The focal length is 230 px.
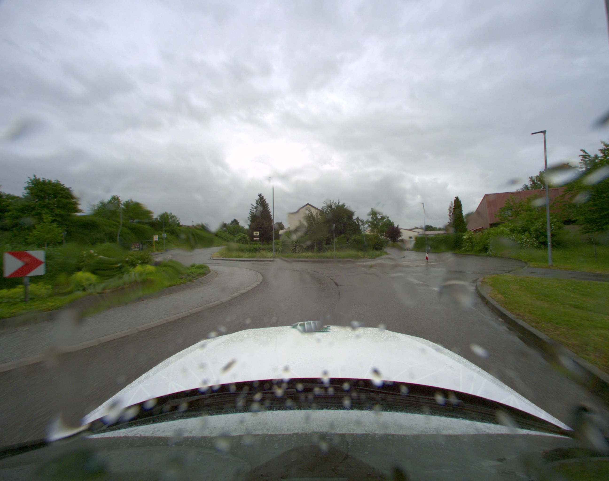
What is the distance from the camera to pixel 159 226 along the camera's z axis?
71162mm

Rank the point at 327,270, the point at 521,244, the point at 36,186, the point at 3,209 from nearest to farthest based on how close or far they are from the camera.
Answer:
the point at 327,270 → the point at 521,244 → the point at 36,186 → the point at 3,209

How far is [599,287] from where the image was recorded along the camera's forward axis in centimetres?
685

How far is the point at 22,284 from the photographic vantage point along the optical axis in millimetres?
6032

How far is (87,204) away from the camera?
51.6 metres

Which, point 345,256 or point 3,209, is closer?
point 345,256

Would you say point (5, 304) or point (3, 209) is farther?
point (3, 209)

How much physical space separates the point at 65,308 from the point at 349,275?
8.55 metres

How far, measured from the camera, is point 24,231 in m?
33.0

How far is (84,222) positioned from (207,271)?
4120 cm

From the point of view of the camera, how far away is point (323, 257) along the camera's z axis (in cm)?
2217

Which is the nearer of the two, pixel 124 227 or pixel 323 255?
pixel 323 255

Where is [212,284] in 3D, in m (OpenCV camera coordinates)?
(-3.21, 1.49, 7.62)

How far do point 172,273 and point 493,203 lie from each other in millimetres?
38382

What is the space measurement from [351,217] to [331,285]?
29.5m

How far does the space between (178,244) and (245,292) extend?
66.7 m

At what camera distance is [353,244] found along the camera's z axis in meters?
28.7

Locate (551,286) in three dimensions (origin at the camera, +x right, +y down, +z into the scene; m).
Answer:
(7.45, 1.43, 6.99)

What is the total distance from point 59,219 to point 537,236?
55157mm

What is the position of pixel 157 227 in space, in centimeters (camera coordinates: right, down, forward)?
(-4638, -351, 6973)

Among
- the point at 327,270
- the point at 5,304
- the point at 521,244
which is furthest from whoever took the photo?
the point at 521,244

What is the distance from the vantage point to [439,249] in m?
34.9

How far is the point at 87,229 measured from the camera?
36.3m
